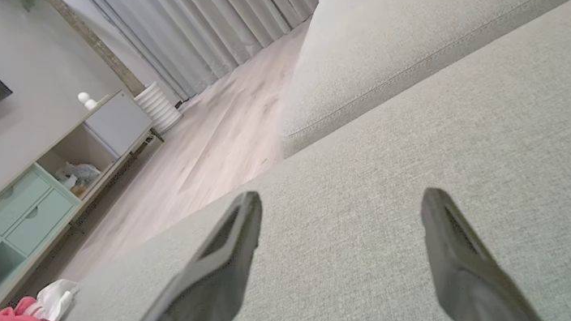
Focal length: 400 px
Input: Between pixel (161,150) and the TV cabinet at (3,228), how far is it in m? Answer in JSON.
Output: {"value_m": 1.16}
Input: Looking at this photo, would you say the TV cabinet at (3,228) is nearer to the camera than pixel (180,79)? Answer in JSON.
Output: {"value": true}
Input: Tell me how far into the scene pixel (521,122) sits, measured from the camera. I need it in m. Answer in JSON.
Output: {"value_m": 0.24}
Input: Range to pixel (105,177) in m? Answer in JSON.
Output: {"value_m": 2.66}
Input: Pixel (368,51): more than 1.2 meters from the lens or not? Answer in JSON.
Output: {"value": false}
Input: Range to pixel (161,150) in m? Answer in JSON.
Output: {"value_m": 3.02}
Input: If you stretched a string from pixel (105,177) straight to pixel (157,122), how long would it be in m? Answer in JSON.
Output: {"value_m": 0.87}
